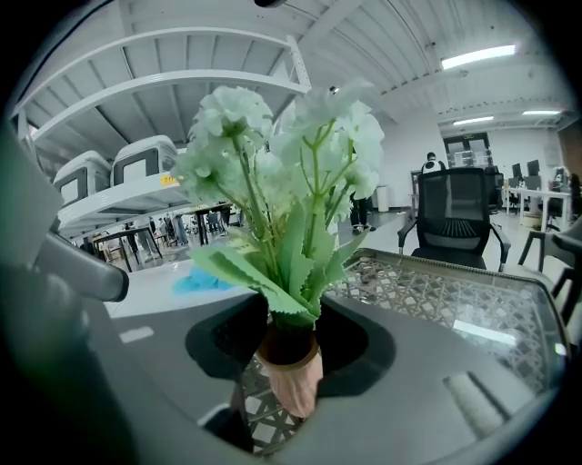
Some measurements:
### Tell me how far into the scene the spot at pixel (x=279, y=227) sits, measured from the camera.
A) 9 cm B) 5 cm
A

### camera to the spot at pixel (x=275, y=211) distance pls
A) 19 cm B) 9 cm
B

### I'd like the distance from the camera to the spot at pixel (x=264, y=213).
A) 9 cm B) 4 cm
A

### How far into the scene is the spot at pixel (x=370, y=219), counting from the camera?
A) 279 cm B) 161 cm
A

